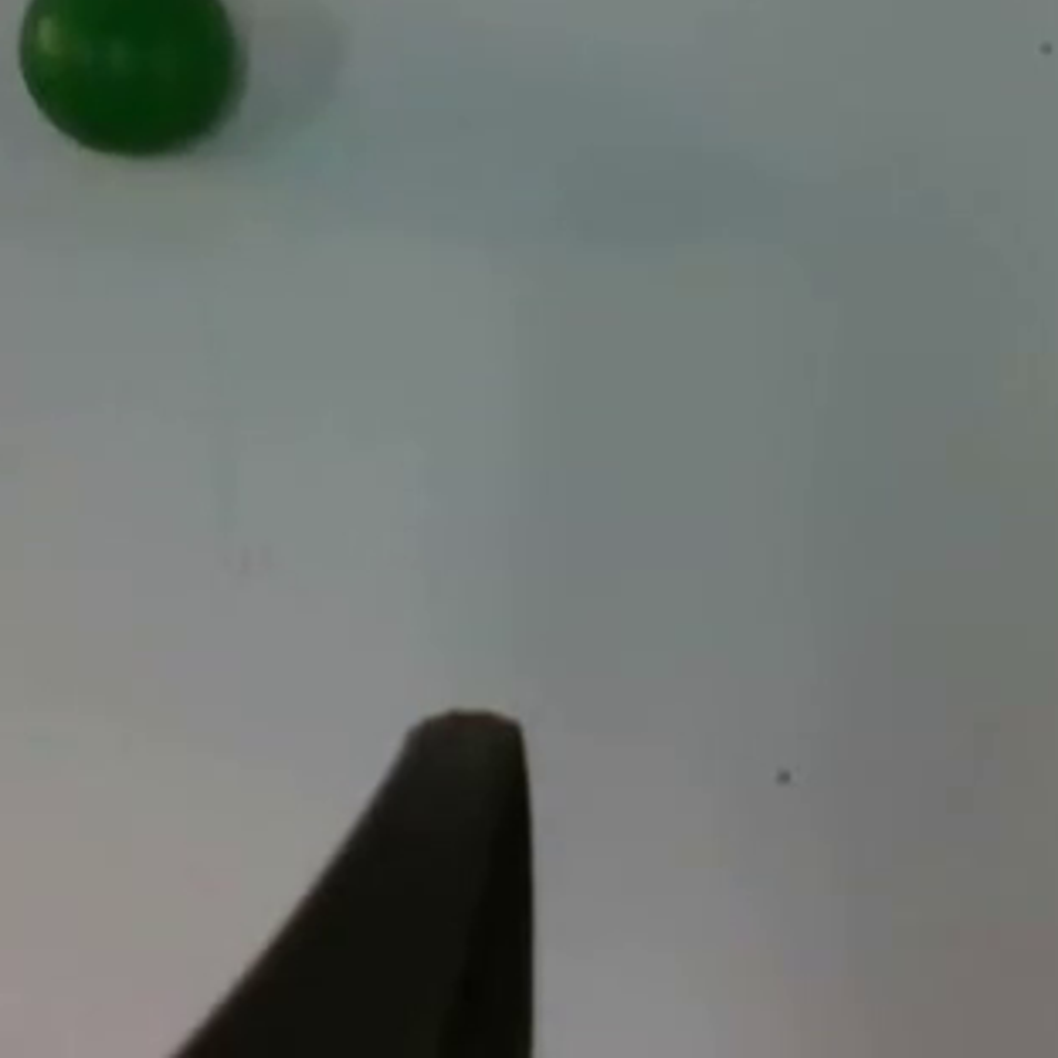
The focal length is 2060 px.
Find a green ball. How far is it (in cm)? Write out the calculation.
Location: (127, 42)
Opposite edges: (18, 50), (239, 50)
Size in pixels = 239 - 18 = 221 px
True size ≈ 4.4 cm
Depth = focal length · true size / size in pixels = 2060 · 4.4 / 221 = 41.0 cm
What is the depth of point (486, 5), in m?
0.460
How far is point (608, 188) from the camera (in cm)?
44.0
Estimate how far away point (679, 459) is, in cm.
41.3
